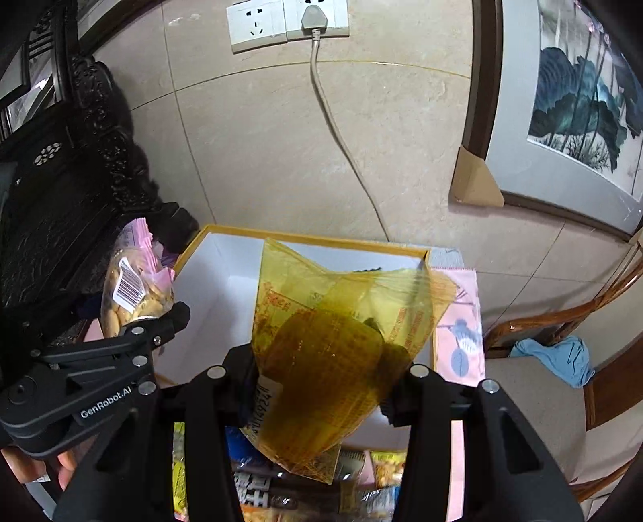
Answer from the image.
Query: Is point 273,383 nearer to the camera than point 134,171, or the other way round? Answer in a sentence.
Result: That would be point 273,383.
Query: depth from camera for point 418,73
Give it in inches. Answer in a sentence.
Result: I'd estimate 9.6 inches.
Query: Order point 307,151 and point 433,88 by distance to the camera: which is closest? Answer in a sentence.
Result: The nearer one is point 433,88.
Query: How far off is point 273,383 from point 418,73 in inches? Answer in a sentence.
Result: That's roughly 14.9 inches.
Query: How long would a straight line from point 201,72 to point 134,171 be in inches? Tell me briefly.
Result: ~8.6 inches
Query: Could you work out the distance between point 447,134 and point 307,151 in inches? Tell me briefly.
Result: Looks like 8.9 inches.
